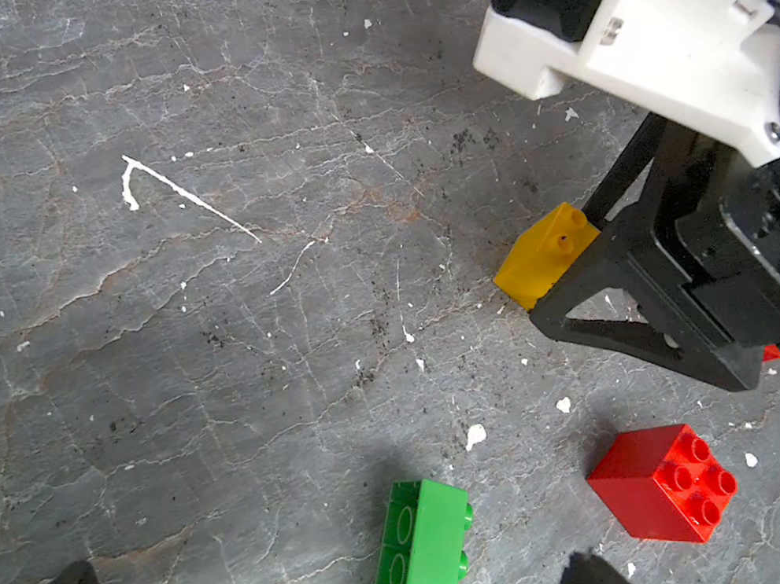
The photo places the wider red studded brick at [661, 482] at a depth of 211 millimetres.
The wider red studded brick at [661, 482] measures 47 millimetres across.
